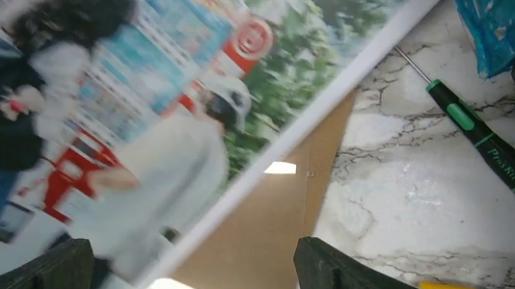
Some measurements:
<question>How far must the fingertips go to be at the screwdriver?
1: 18.9 in
2: 12.5 in
3: 5.5 in
4: 8.3 in</question>
<answer>4</answer>
